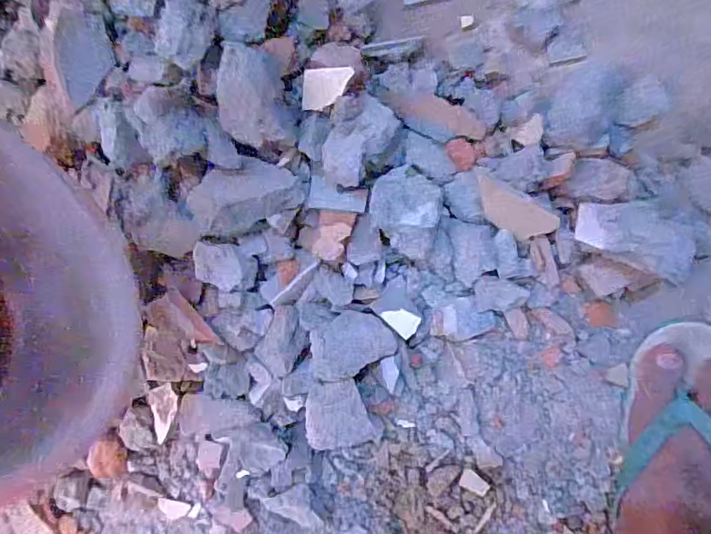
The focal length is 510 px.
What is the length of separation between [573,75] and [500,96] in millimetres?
63

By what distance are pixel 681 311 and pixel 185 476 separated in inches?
19.00

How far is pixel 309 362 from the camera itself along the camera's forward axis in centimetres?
45.9

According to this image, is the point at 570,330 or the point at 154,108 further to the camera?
the point at 570,330

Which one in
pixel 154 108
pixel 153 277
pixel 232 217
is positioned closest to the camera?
pixel 154 108

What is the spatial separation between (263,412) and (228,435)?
40 mm

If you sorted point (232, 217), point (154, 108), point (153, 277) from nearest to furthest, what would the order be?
point (154, 108)
point (232, 217)
point (153, 277)

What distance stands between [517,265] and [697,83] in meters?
0.204

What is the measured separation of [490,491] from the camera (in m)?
0.472

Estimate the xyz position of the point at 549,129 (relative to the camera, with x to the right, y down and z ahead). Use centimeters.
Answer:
(15.9, -11.2, 41.4)

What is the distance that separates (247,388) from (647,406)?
1.139ft

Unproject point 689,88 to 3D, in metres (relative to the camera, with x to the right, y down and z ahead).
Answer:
(0.271, -0.144, 0.407)

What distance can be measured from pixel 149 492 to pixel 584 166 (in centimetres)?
51.5

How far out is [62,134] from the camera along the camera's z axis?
440 millimetres

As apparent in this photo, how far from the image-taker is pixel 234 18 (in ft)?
1.327

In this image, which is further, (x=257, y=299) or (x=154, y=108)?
(x=257, y=299)

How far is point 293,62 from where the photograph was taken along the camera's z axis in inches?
16.85

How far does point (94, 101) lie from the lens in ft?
1.358

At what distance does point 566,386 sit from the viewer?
44.8 centimetres

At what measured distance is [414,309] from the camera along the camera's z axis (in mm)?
461

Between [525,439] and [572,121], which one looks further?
[525,439]

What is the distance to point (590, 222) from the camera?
1.298 feet

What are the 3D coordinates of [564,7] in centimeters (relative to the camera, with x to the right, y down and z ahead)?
(17.7, -22.0, 42.8)
